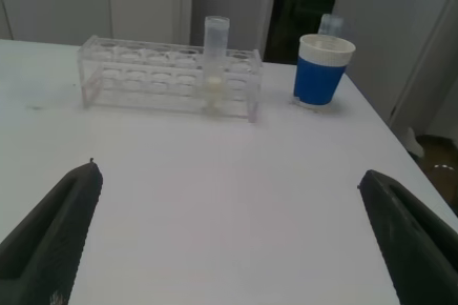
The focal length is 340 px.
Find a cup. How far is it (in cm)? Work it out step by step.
Pixel: (325, 52)
Edge pixels: (319, 106), (328, 36)
Span in the image = √((328 − 319)² + (106 − 36)²) = 71 px
Actual span ≈ 9.8 cm
Distance = focal length × actual span ÷ span in the image = 340 × 9.8 ÷ 71 = 46.9 cm
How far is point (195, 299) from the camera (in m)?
0.256
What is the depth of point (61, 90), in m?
0.498
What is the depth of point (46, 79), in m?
0.525
